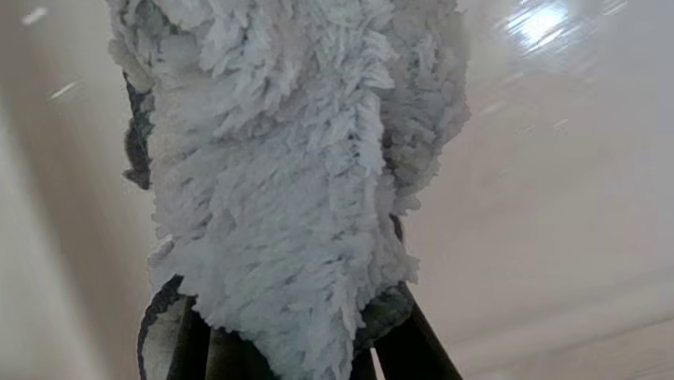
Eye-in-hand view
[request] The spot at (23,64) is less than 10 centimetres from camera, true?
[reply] No
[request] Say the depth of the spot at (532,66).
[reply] Close to 29.0 centimetres.
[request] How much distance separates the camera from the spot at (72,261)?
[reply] 26.8 centimetres.
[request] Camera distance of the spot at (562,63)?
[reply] The depth is 29.1 centimetres.
